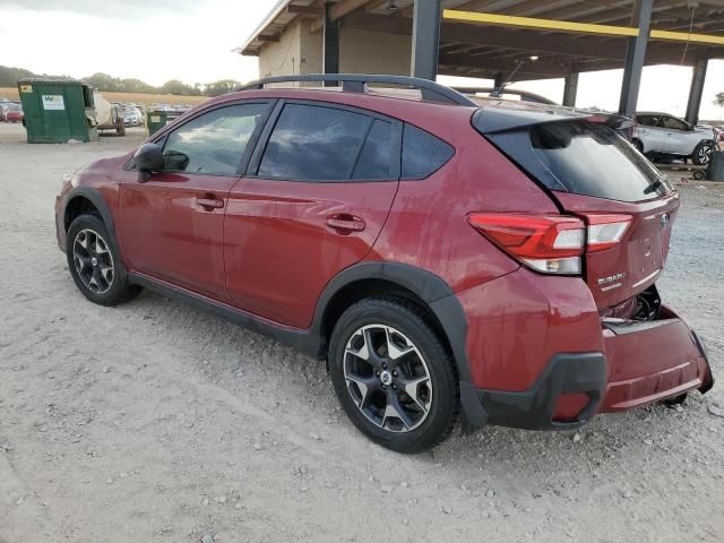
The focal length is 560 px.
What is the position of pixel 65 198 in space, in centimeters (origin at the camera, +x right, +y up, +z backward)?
(-230, 57, -433)

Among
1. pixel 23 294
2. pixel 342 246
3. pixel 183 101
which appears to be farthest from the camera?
pixel 183 101

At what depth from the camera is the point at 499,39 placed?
14477mm

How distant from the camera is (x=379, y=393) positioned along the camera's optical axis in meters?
2.69

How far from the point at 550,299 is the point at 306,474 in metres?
1.29

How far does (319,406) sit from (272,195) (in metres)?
1.15

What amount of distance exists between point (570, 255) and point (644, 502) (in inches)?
44.2

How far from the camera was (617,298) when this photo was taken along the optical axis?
2.32m

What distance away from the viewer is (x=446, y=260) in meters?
2.23

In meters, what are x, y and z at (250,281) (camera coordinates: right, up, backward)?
(-0.61, -0.05, -3.04)

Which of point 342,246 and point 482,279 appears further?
point 342,246

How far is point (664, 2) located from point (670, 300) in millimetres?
10170

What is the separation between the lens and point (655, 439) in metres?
2.77

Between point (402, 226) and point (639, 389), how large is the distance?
124 cm

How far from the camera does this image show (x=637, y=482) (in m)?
2.46

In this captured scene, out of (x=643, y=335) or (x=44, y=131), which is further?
(x=44, y=131)

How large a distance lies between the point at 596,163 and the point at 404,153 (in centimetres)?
82

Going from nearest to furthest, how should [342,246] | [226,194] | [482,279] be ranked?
1. [482,279]
2. [342,246]
3. [226,194]

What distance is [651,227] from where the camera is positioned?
2.40 m

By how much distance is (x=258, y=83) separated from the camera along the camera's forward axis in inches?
131

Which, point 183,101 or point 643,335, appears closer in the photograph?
point 643,335

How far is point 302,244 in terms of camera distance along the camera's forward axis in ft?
8.93

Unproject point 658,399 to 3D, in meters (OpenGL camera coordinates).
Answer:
(1.33, -0.57, -2.50)
